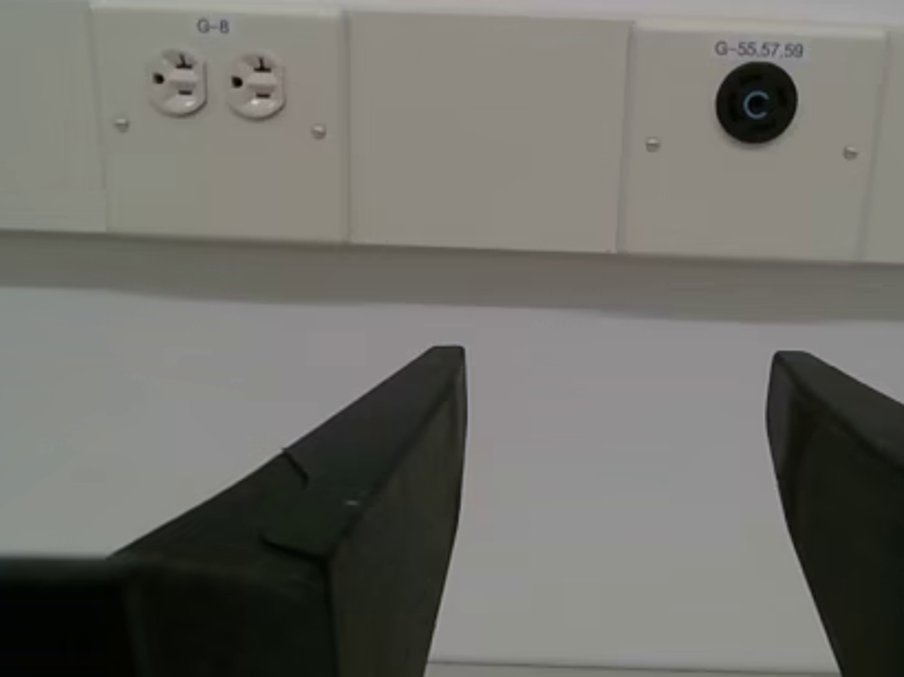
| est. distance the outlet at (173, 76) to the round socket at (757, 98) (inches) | 11.7 |
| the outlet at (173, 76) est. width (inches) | 1.2 |
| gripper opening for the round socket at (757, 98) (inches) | 1.6 |
